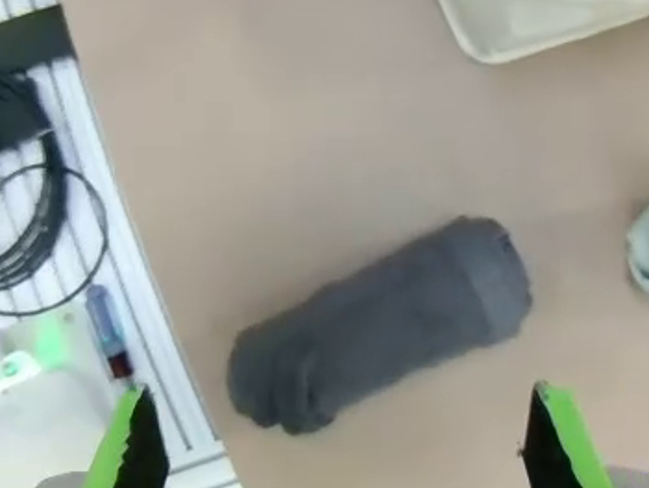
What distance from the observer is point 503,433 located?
0.49 metres

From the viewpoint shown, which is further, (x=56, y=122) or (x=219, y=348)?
(x=56, y=122)

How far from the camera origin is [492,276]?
41.2cm

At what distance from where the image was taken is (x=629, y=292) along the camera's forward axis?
486 millimetres

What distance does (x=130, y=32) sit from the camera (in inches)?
19.23

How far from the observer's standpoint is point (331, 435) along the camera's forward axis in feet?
1.61

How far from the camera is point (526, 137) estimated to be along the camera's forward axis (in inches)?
19.08

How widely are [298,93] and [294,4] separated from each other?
70 mm

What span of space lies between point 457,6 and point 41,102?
421 mm

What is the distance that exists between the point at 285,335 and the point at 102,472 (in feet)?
1.04

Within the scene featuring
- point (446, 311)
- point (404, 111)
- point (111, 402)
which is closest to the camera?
point (446, 311)

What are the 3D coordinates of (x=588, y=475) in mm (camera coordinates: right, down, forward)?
(43, 39, 101)

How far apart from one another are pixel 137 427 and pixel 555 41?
0.44 m

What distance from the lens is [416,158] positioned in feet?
1.59

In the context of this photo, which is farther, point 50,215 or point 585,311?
point 50,215

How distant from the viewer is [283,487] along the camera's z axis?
49.0 cm

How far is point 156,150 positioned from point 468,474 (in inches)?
13.44

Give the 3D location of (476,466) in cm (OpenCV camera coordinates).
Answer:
(11.5, 17.3, 48.9)

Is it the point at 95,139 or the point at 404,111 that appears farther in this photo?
the point at 95,139

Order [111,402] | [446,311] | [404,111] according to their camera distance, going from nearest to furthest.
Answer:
[446,311] < [404,111] < [111,402]

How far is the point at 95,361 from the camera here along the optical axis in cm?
62.2

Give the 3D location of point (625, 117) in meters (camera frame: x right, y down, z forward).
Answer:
(0.236, -0.098, 0.483)

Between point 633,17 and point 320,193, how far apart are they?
0.28 metres
